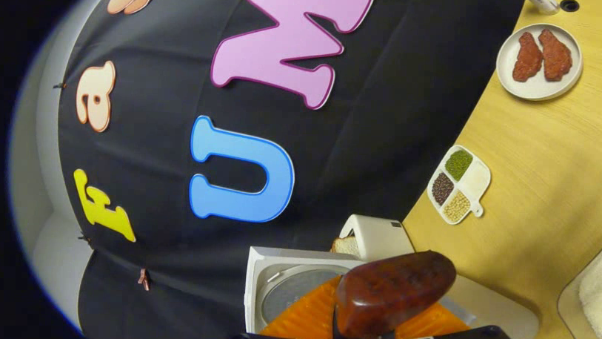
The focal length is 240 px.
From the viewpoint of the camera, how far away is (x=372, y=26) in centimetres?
42.3

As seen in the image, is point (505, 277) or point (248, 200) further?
point (248, 200)

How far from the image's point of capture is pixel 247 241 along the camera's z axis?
672mm

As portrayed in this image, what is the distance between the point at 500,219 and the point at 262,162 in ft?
1.782

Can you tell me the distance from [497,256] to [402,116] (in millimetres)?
413

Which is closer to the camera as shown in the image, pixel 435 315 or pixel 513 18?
pixel 435 315

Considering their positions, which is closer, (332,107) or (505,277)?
(505,277)

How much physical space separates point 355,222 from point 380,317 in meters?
0.502

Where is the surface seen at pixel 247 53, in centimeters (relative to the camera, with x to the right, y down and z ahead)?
(-13.7, -29.1, 46.9)

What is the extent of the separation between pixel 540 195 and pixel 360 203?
463mm

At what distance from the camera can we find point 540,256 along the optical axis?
19.1 cm

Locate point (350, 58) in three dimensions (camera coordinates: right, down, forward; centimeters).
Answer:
(9.6, -28.1, 46.5)

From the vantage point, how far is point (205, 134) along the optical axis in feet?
1.830

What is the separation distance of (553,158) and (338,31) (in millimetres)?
511

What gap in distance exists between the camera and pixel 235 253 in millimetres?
678

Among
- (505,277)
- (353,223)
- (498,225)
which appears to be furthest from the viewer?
(353,223)

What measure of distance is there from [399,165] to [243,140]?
1.331ft

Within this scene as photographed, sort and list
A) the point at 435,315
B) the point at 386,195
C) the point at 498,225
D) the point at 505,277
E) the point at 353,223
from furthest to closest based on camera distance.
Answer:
the point at 386,195 → the point at 353,223 → the point at 498,225 → the point at 505,277 → the point at 435,315

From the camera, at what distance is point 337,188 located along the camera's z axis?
0.616 metres

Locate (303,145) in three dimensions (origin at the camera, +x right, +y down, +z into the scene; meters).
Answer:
(0.004, -0.066, 0.568)

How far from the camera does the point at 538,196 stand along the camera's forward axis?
228 mm

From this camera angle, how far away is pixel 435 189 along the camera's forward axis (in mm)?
490

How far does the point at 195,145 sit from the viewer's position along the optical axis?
0.569 meters
